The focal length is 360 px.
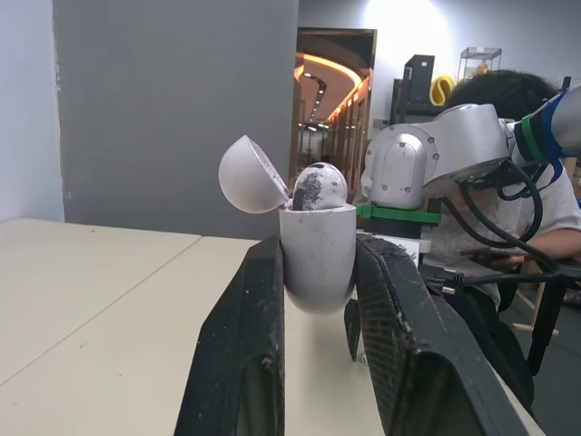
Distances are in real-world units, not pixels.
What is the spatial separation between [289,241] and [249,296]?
0.023 m

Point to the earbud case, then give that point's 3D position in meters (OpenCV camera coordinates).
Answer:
(316, 250), at (0.006, 0.007, 0.087)

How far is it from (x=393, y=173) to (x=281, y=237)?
21.5cm

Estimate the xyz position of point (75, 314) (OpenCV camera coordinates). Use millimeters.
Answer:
(-235, 103, 384)

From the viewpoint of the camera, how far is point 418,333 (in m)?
0.060

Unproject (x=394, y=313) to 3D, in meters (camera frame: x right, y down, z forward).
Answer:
(0.018, 0.017, 0.064)

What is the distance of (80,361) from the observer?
309 mm

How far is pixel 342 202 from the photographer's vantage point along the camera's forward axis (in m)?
0.092

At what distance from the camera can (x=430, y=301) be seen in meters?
0.067

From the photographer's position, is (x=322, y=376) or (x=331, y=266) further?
(x=322, y=376)

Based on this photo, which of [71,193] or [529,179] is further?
[71,193]

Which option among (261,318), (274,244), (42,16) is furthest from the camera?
(42,16)

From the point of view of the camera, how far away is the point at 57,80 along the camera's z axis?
82.2 cm

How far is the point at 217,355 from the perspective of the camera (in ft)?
0.201

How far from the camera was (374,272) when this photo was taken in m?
0.077

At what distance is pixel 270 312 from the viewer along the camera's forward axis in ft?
0.214

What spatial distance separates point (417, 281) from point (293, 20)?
0.821 meters
